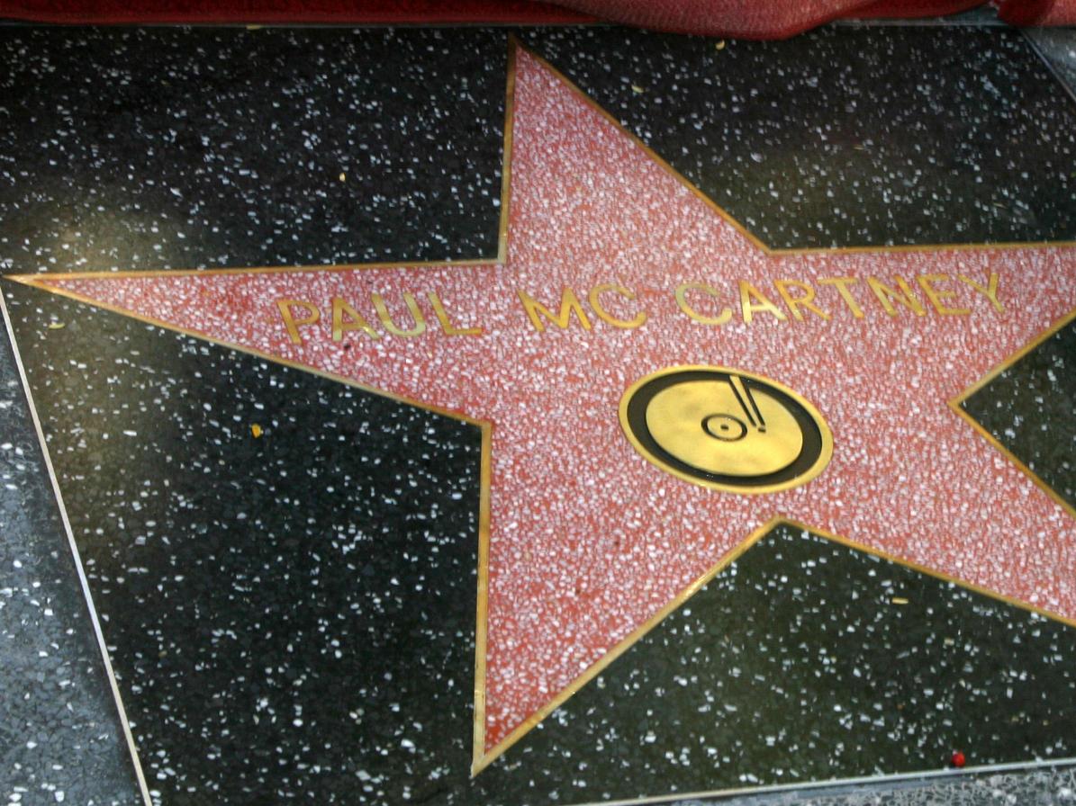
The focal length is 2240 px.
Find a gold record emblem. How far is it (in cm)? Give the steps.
Pixel: (727, 430)
Endpoints: (621, 406), (830, 451)
Size in pixels = sqrt((830 - 621)^2 + (451 - 406)^2) = 214 px
Physical size ≈ 13.8 cm
Distance = focal length * physical size / size in pixels = 2240 * 13.8 / 214 = 144.4 cm
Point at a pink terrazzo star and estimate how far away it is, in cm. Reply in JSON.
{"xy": [633, 326], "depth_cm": 150.3}
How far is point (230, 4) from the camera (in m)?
1.69
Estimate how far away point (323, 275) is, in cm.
148.5
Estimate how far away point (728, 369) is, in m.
1.48
